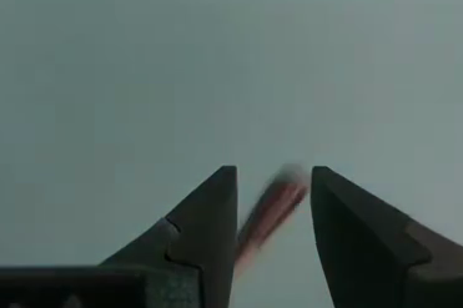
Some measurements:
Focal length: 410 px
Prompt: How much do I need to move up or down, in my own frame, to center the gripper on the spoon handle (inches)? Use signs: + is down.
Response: 2.4

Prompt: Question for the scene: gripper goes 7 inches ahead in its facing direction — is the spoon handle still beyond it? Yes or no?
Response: No

